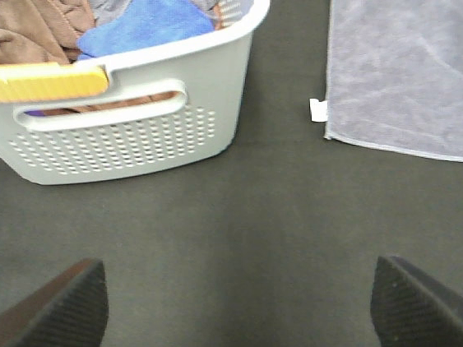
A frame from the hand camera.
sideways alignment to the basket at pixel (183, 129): left 0.046 metres
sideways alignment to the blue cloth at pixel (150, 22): left 0.088 metres
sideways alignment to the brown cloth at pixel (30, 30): left 0.207 metres
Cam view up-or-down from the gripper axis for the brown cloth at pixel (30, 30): up
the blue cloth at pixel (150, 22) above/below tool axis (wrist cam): up 0.074 metres
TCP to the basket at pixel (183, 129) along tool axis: 0.254 metres
